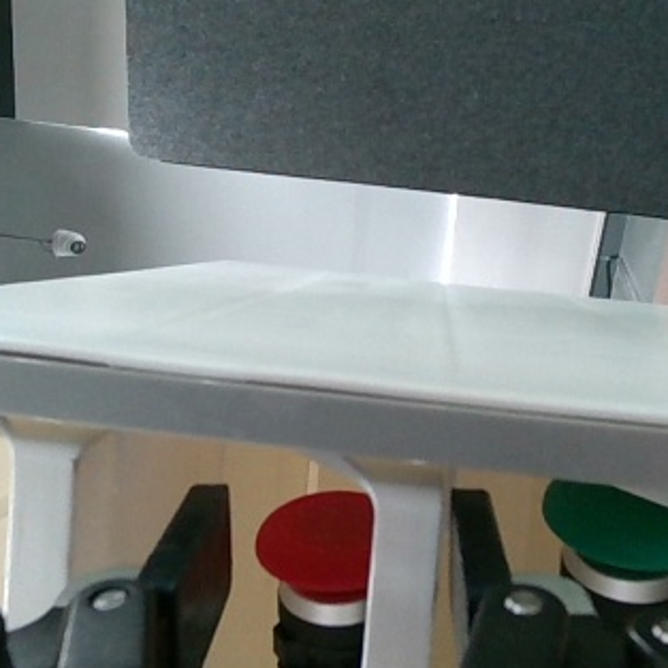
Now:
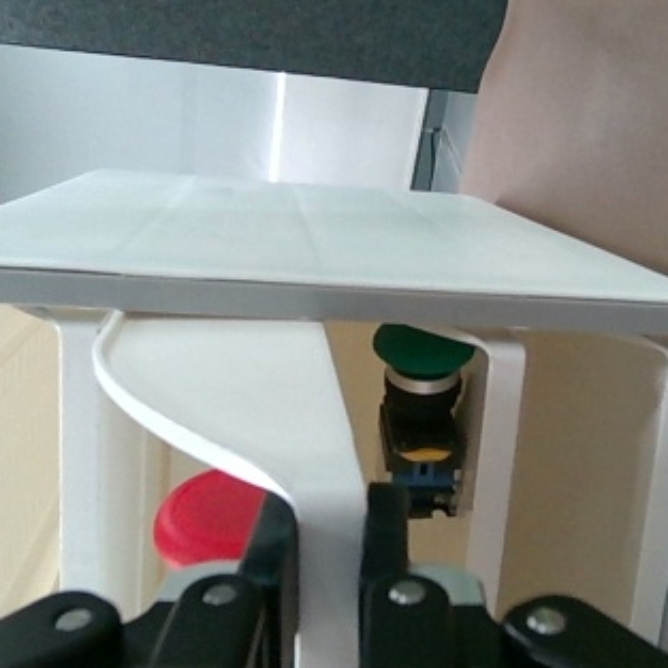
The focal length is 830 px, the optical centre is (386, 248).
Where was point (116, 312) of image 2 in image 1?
[109, 433]
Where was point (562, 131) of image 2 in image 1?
out of view
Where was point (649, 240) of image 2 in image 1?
out of view
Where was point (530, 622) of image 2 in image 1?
on the gripper
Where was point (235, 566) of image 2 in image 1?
on the gripper
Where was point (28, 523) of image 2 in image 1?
out of view
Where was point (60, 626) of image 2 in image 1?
on the gripper
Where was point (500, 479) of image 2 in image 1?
out of view
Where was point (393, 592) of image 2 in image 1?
on the gripper
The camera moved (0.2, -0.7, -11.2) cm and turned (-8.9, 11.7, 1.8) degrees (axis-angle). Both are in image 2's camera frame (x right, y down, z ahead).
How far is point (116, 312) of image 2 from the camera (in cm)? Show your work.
Same point in image 1: (109, 433)
Lens distortion: small
Without the rotation = (109, 433) rotated by (8.9, -11.7, -1.8) degrees = (-82, 324)
Shift in x = -82 - 116 = -198 px
Pixels from centre = -82 - 386 = -468 px
Depth = (focal length * move right - pixels from centre * move ahead) / shift = (830 * 0.2 - (-468) * (-11.2)) / (-198) = (166 - 5241.6) / (-198) = -5075.6 / (-198) = 25.6 cm
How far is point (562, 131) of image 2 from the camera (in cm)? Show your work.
Same point in image 1: out of view, so can't triangulate
Depth ≈ 49.6 cm
